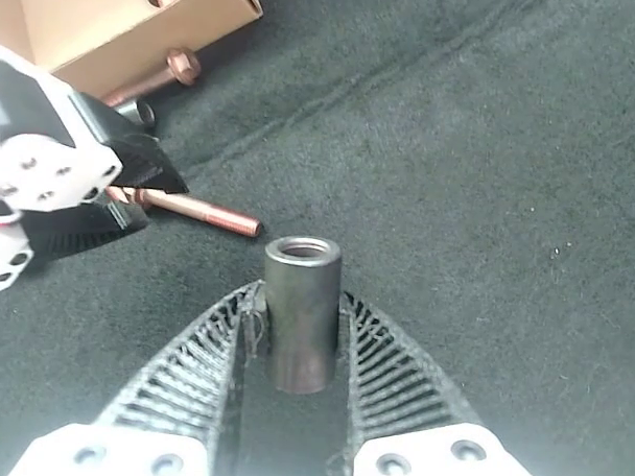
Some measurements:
[request] Need depth of the spot at pixel 434,148 from the camera. Give it in m. No need to be exact. Return JSON.
[reply] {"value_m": 0.22}
[request] The spot at pixel 507,370 vs the spot at pixel 395,339: how much deeper into the scene is the first, in m? No need to be exact. Return JSON.
[reply] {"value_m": 0.09}
[request] Give me the depth of the spot at pixel 392,4. Give it in m. No need to be exact. Return JSON.
[reply] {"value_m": 0.23}
